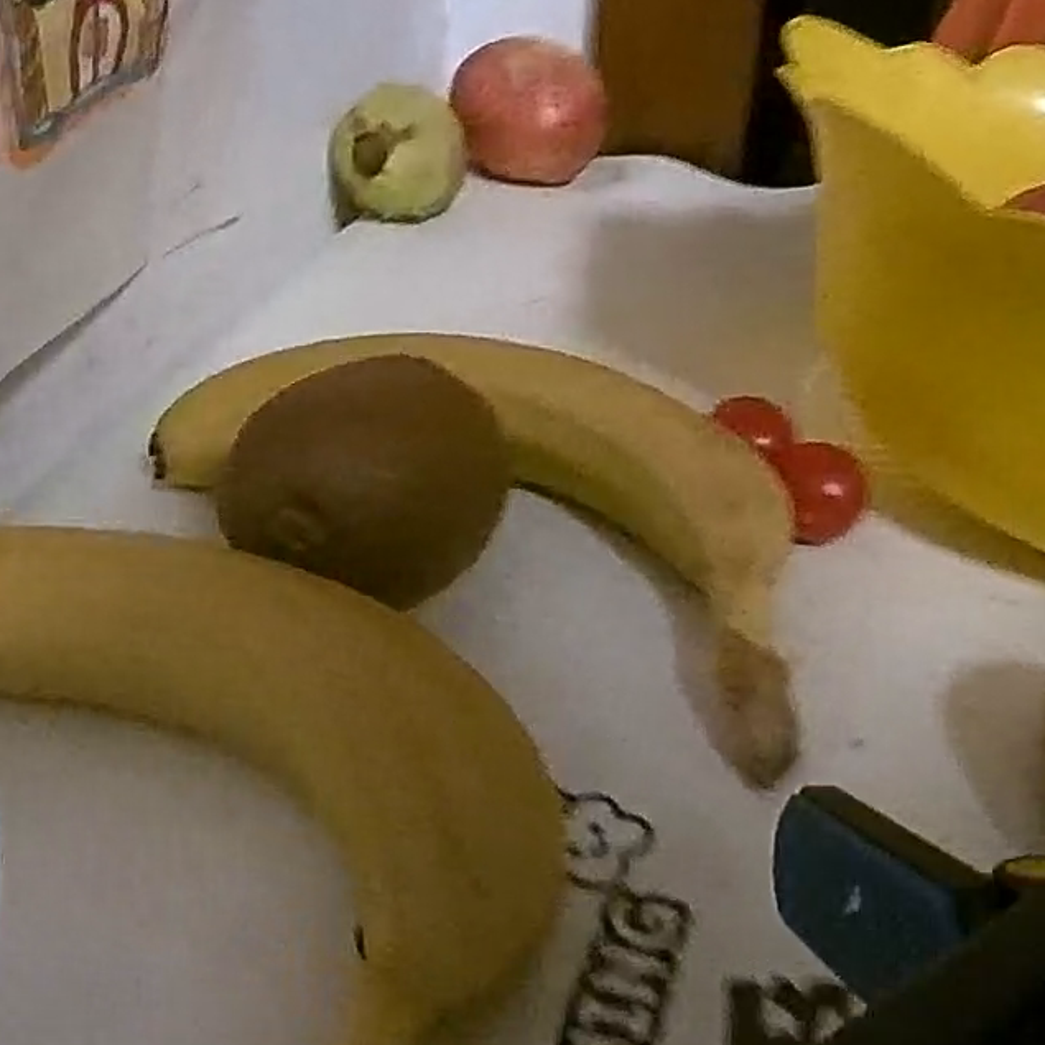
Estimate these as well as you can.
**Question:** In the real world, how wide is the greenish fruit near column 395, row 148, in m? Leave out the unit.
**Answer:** 0.052

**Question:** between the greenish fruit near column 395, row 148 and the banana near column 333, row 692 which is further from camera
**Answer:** greenish fruit

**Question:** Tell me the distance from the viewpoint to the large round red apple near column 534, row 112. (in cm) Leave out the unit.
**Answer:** 47.9

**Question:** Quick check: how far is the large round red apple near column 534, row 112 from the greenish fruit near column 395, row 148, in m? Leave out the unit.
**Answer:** 0.078

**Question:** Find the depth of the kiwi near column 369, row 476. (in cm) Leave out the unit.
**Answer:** 23.6

